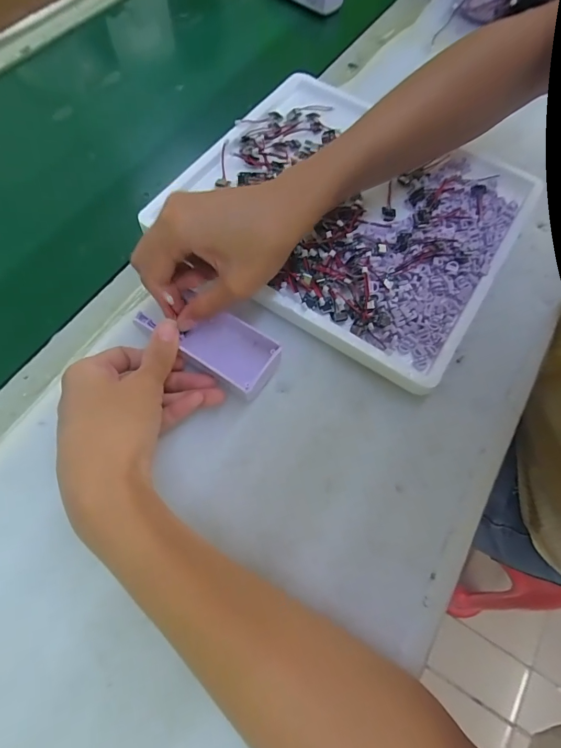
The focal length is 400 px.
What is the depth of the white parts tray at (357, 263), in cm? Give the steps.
Edge pixels: (146, 204), (447, 366)
Actual size: about 30.7 cm
Size in the image = sqrt((447 - 146)^2 + (366 - 204)^2) = 342 px
Depth = focal length * actual size / size in the image = 400 * 30.7 / 342 = 35.9 cm
